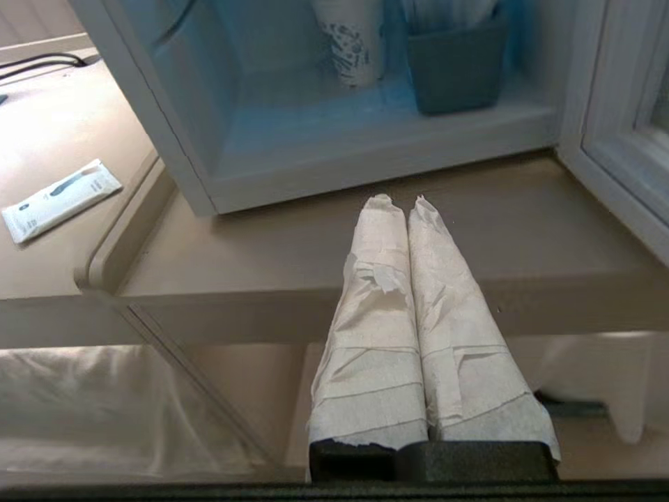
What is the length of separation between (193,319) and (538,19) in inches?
15.83

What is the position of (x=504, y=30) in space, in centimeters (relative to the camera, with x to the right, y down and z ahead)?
(13.2, -17.1, 34.5)

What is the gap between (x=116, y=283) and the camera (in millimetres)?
428

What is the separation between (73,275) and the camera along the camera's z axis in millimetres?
422

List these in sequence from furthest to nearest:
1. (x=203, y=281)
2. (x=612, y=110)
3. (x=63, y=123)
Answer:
(x=63, y=123)
(x=203, y=281)
(x=612, y=110)

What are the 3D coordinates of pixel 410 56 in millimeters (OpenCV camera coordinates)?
(62, -158, 368)

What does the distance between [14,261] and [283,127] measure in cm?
31.0

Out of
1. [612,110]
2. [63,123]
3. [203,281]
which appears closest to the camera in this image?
[612,110]

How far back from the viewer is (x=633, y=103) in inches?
11.81

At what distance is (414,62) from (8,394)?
0.955 metres

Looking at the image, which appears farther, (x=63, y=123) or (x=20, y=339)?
(x=63, y=123)

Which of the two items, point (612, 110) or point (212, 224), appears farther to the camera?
point (212, 224)

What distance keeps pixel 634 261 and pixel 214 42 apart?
431mm

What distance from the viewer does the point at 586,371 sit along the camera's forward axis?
0.592 m

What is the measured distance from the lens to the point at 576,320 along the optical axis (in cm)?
37.0

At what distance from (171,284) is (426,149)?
258 mm

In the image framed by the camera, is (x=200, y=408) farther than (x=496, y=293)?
Yes

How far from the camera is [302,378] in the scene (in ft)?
2.841

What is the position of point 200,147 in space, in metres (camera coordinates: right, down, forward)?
(-0.115, -0.089, 0.404)

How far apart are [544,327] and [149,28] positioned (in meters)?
0.396

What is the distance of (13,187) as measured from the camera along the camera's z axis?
23.86 inches

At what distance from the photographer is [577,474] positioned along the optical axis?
67.4 cm

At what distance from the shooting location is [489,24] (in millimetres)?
343
